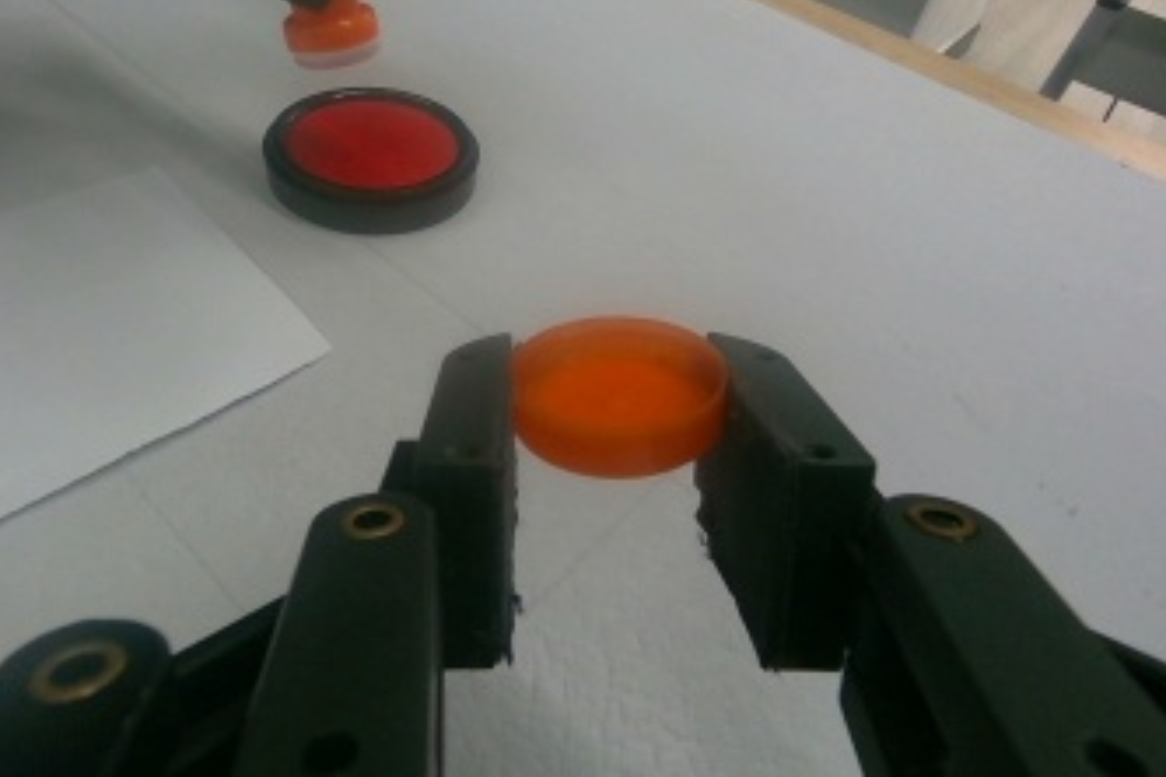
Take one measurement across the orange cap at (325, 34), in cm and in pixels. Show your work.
Physical size ≈ 2.5 cm
Edges: (294, 57), (369, 5)
Size in the image = √((369 − 294)² + (57 − 5)²) = 91 px
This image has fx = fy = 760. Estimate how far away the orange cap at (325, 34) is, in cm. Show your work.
Distance = focal length × physical size ÷ size in the image = 760 × 2.5 ÷ 91 = 20.9 cm
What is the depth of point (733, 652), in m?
0.157
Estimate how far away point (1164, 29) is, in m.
1.270
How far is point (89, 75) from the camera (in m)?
0.276
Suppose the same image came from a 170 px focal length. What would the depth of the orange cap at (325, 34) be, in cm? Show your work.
Distance = focal length × physical size ÷ size in the image = 170 × 2.5 ÷ 91 = 4.7 cm
